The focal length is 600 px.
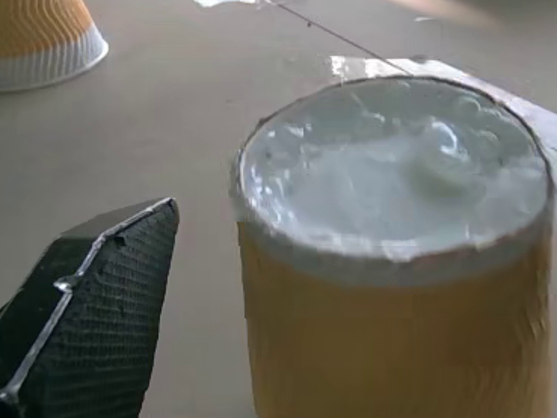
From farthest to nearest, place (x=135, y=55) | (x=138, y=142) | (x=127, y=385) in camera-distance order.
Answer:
(x=135, y=55) → (x=138, y=142) → (x=127, y=385)

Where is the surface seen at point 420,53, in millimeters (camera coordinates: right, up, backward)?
(74, 81, -299)

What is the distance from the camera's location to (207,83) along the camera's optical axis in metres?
0.31

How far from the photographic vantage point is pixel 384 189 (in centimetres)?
9.4

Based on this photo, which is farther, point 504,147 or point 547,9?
point 547,9

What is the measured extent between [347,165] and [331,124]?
11 millimetres

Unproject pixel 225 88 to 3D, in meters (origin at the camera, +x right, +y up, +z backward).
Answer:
(-0.026, 0.061, -0.300)

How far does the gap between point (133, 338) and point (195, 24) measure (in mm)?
320

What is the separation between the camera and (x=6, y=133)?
0.30m

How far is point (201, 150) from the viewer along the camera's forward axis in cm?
25.6

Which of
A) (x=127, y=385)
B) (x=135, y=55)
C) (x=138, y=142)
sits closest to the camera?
(x=127, y=385)

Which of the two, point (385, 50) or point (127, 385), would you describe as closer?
point (127, 385)

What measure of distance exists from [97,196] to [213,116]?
6.7 centimetres

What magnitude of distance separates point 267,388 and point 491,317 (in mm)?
43

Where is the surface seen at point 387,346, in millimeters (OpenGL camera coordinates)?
(16, -20, -89)

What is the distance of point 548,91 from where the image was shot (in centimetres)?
24.9

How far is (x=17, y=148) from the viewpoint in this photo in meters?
0.28

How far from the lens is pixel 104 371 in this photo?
0.07 metres

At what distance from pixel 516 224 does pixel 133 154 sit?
204 mm

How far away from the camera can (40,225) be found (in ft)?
0.76

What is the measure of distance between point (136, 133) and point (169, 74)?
0.193 feet

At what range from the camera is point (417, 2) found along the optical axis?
353 millimetres

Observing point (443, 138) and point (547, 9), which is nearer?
point (443, 138)
